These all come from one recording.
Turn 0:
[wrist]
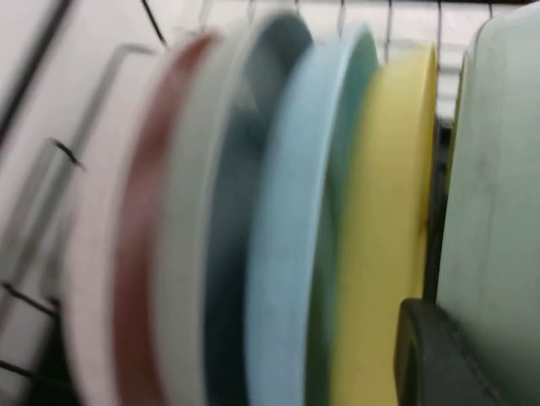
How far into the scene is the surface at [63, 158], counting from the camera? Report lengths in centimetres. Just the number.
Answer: 38.4
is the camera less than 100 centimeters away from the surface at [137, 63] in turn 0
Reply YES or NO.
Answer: YES
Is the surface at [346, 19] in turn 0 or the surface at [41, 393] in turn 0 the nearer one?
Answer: surface at [41, 393] in turn 0
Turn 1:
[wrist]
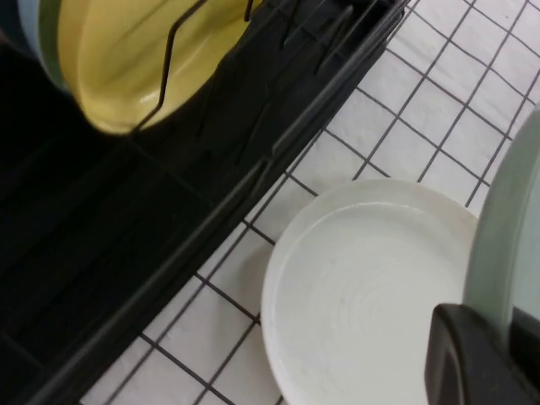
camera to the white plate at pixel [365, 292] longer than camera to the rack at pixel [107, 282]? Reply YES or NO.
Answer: YES
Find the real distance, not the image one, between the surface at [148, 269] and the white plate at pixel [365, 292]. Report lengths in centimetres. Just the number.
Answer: 13.9
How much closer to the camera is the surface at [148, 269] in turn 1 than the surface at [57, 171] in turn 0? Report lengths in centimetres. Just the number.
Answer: 5.7
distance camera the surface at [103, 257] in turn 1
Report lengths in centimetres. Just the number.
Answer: 31.7
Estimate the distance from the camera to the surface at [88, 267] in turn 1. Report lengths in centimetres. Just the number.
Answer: 31.2
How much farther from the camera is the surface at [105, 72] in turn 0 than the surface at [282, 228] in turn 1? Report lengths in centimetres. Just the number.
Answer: 6.4
